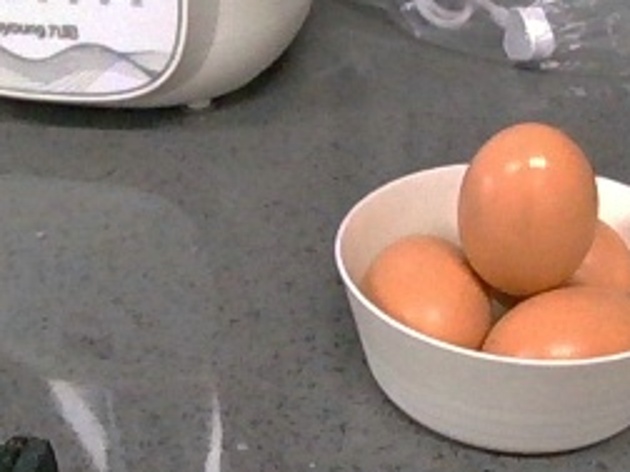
width (the egg seen at [528, 191]): 1.6 inches
the white bowl seen at [518, 405] depth estimate: 11.1 inches
